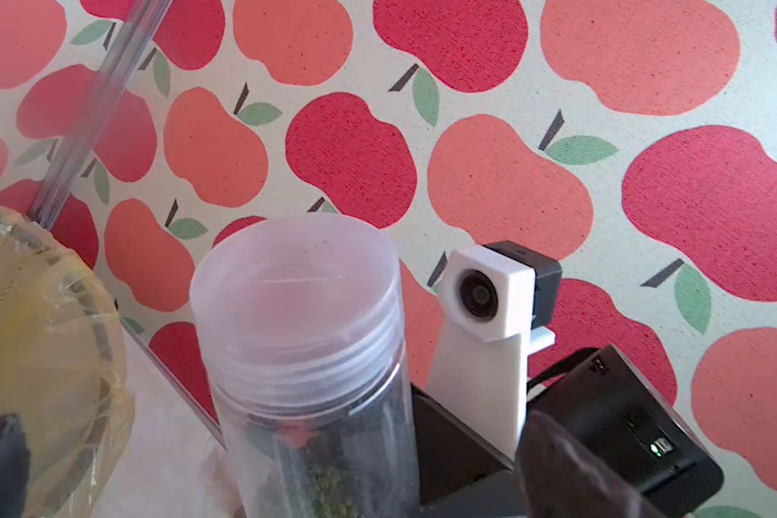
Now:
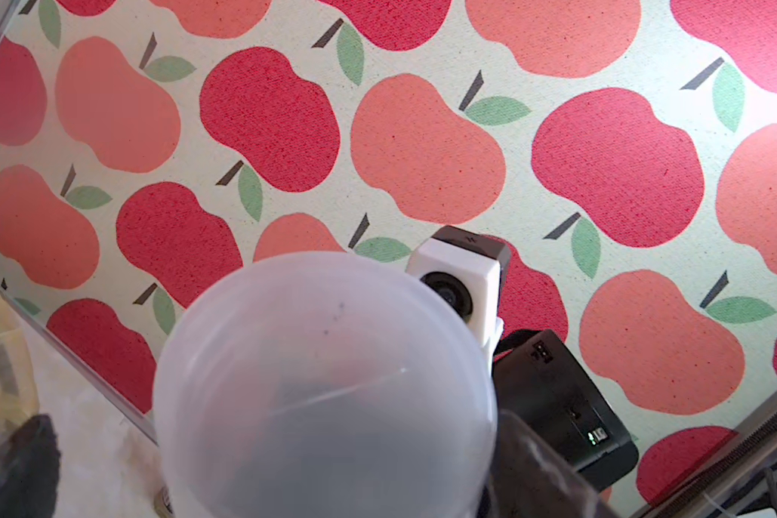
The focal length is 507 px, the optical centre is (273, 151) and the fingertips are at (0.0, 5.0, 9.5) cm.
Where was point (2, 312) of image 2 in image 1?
[104, 299]
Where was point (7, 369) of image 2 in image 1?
[104, 341]
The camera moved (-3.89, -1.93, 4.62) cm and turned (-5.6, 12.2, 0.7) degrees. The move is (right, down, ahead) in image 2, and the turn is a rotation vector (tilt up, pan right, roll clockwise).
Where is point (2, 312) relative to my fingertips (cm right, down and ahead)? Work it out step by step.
In image 1: (104, 299)
Lens distortion: small
With the camera's turn undone = (104, 299) rotated by (5.6, -12.2, -0.7) degrees = (-19, 261)
Shift in y = 261 - 312 = -51 px
Pixels from centre = 261 - 151 = 110 px
Depth = (focal length * move down - pixels from centre * move ahead) / shift = (507 * (-1.93) - 110 * 4.62) / (-51) = (-978.51 - 508.2) / (-51) = -1486.71 / (-51) = 29.2 cm
Right of the camera ~ -15.6 cm
Down from the camera ~ 8.7 cm
Offset = (right, down, depth) - fingertips = (-15.6, 8.7, 29.2) - (0.0, 5.0, 9.5) = (-15.6, 3.7, 19.7) cm
If I closed now, would that point be between the fingertips? no
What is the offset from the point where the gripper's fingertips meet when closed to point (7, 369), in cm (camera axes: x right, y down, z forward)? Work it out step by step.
In image 1: (104, 341)
Lens distortion: small
With the camera's turn undone = (104, 341) rotated by (5.6, -12.2, -0.7) degrees = (-17, 305)
Shift in y = 305 - 369 = -64 px
Pixels from centre = 305 - 151 = 154 px
Depth = (focal length * move down - pixels from centre * move ahead) / shift = (507 * (-1.93) - 154 * 4.62) / (-64) = (-978.51 - 711.48) / (-64) = -1689.99 / (-64) = 26.4 cm
Right of the camera ~ -13.9 cm
Down from the camera ~ 10.7 cm
Offset = (right, down, depth) - fingertips = (-13.9, 10.7, 26.4) - (0.0, 5.0, 9.5) = (-13.9, 5.7, 16.9) cm
If I closed now, would that point be between the fingertips? no
